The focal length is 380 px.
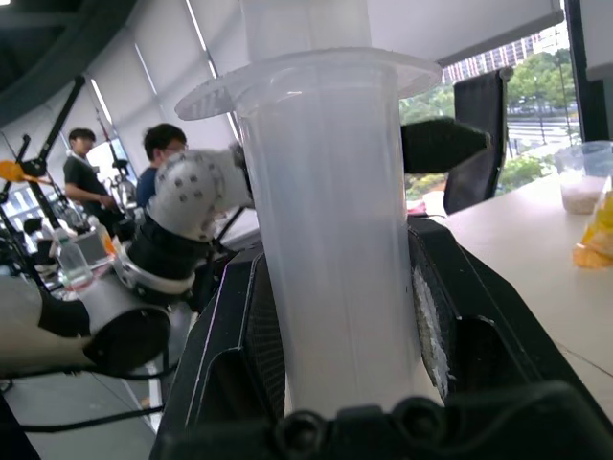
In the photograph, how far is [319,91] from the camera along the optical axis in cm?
7.1

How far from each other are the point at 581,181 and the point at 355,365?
663 millimetres

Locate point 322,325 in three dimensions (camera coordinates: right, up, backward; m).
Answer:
(0.004, -0.020, -0.080)

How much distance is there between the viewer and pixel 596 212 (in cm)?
46.0

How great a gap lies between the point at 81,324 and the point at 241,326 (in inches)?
10.70

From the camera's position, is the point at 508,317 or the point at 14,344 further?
the point at 14,344

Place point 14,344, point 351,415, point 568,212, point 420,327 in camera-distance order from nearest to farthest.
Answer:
point 351,415, point 420,327, point 14,344, point 568,212

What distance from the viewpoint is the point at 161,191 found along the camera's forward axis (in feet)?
0.896

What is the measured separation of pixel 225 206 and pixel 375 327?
0.690 ft

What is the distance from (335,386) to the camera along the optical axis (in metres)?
0.085

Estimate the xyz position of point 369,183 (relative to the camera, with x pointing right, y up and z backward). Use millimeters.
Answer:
(13, 9, -76)

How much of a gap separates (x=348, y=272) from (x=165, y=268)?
0.238 metres

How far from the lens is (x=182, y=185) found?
269 mm

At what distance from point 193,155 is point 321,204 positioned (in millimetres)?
219

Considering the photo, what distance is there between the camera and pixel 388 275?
8.0cm

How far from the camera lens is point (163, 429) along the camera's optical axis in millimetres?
61

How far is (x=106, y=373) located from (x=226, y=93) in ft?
0.957

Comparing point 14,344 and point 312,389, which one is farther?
point 14,344

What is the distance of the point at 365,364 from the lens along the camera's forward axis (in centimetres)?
8.3

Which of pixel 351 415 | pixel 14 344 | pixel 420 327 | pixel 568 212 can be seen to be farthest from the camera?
pixel 568 212

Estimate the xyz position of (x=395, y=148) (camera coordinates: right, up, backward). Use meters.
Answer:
(0.020, 0.017, -0.080)

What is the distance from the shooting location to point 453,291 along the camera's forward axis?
0.209 ft

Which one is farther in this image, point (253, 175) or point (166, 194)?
point (166, 194)
